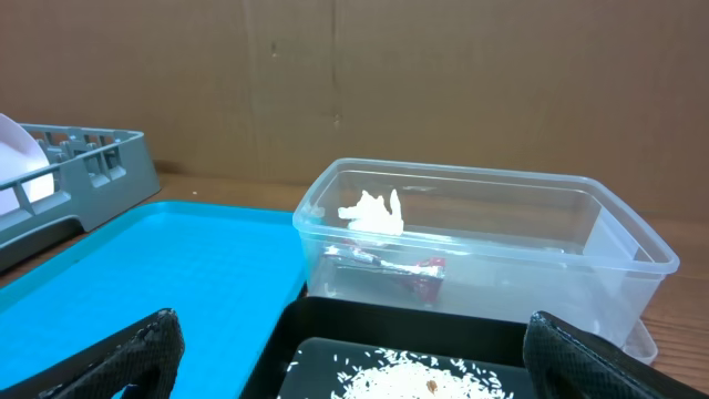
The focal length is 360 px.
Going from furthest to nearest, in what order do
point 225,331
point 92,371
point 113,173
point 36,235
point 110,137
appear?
point 110,137, point 113,173, point 36,235, point 225,331, point 92,371

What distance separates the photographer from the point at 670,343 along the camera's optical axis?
1.086 feet

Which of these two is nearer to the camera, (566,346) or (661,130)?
(566,346)

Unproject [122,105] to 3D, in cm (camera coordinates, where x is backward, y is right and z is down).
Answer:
(-68.0, -43.7, -17.6)

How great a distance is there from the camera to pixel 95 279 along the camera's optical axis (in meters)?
0.404

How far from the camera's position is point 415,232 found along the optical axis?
492mm

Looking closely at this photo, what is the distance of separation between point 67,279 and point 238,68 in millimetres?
393

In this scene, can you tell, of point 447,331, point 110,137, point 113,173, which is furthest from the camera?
point 110,137

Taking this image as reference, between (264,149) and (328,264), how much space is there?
0.382 m

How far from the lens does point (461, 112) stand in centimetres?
56.1

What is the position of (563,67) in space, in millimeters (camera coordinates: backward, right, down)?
(-507, 302, -187)

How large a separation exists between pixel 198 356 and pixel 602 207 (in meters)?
0.429

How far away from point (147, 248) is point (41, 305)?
12.1cm

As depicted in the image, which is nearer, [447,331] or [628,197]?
[447,331]

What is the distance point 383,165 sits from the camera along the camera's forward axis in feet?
1.508

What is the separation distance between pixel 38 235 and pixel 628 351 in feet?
2.124

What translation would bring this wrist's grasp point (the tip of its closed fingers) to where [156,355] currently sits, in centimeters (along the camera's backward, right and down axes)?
(1.1, -4.5, 0.2)

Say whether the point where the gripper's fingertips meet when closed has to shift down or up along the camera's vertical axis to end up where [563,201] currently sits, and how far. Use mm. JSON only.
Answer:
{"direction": "up", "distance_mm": 31}

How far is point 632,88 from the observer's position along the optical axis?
0.500 m

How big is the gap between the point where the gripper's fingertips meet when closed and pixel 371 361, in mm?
238

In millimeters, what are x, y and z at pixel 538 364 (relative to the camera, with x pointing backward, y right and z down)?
(-88, 46, 41)

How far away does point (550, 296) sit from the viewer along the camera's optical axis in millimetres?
291

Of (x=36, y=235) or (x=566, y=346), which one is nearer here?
(x=566, y=346)

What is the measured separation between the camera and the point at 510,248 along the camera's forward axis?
0.931 ft

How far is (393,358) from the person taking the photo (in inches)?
12.19

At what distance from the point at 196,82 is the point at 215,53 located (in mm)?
65

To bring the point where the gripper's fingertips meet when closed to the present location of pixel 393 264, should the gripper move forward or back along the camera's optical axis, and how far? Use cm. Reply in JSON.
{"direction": "forward", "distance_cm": 21.9}
